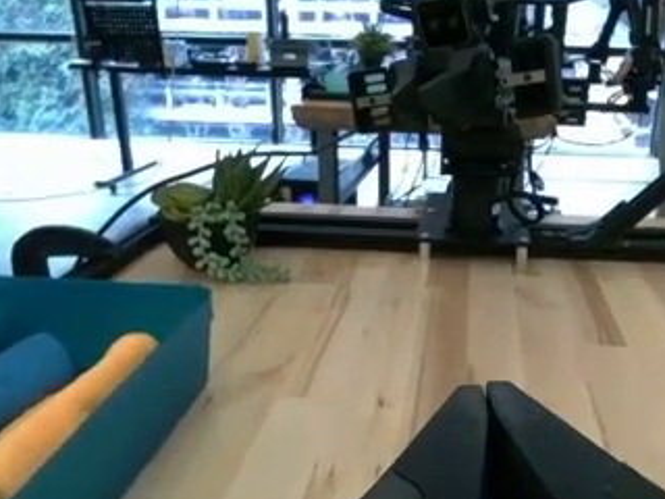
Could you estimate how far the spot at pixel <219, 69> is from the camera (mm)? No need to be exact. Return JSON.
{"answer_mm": 3784}
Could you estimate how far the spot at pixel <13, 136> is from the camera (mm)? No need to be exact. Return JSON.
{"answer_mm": 4493}
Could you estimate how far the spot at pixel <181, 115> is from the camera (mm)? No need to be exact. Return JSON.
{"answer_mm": 4309}
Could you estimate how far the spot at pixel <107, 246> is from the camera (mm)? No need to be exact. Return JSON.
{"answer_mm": 716}
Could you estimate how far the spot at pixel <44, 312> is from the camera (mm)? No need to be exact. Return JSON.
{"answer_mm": 520}
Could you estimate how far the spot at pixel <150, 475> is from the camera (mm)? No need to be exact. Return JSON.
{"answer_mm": 390}
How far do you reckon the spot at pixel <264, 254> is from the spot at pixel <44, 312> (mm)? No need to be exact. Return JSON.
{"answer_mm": 286}
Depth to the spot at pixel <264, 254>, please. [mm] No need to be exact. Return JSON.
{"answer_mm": 769}
